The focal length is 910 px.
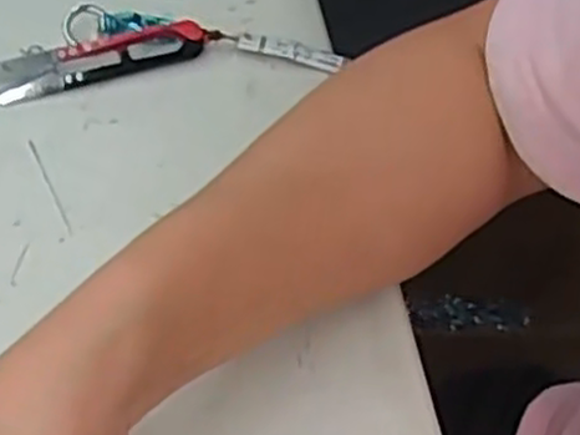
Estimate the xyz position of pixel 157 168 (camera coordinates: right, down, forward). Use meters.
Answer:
(-0.058, -0.021, 0.395)

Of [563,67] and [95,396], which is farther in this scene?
[563,67]

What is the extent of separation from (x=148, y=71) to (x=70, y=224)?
91mm

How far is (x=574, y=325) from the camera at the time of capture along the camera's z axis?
0.91 m

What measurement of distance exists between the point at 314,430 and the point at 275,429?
14mm

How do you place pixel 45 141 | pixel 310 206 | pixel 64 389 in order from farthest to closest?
pixel 45 141 → pixel 310 206 → pixel 64 389

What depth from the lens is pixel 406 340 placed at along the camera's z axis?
346mm

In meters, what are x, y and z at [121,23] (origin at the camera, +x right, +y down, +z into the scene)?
(-0.081, -0.092, 0.437)

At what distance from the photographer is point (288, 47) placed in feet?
1.43

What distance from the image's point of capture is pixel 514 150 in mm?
356

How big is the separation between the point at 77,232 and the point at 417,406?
0.15 m

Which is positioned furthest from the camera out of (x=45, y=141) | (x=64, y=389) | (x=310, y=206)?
(x=45, y=141)

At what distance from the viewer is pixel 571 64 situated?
1.056 ft

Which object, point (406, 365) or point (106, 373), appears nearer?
point (106, 373)

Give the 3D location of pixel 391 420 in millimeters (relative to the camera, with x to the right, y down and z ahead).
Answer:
(37, 74, 329)

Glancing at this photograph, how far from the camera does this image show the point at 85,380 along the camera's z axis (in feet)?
0.78

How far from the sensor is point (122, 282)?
25.9 centimetres

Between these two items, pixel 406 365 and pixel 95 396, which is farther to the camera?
pixel 406 365

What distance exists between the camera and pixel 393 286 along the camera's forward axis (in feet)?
1.17

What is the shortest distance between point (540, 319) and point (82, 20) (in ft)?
2.03

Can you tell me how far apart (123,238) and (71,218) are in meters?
0.02

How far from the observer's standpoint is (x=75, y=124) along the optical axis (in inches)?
15.99

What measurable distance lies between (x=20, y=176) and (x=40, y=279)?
5.6 centimetres
